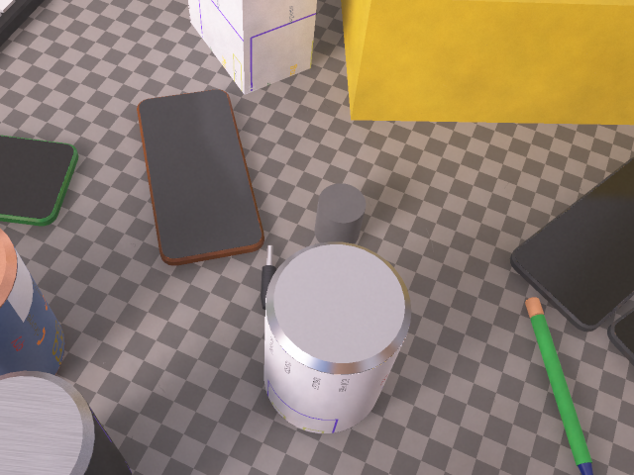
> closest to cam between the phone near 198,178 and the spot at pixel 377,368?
the spot at pixel 377,368
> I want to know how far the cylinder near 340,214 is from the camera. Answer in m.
about 0.462 m
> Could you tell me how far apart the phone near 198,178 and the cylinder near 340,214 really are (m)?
about 0.113 m
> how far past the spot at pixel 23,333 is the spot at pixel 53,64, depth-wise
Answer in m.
about 0.195 m
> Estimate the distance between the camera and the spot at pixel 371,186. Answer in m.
about 0.522 m
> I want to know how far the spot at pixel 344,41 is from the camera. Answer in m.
about 0.601 m
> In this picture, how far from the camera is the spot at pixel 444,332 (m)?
about 0.463 m
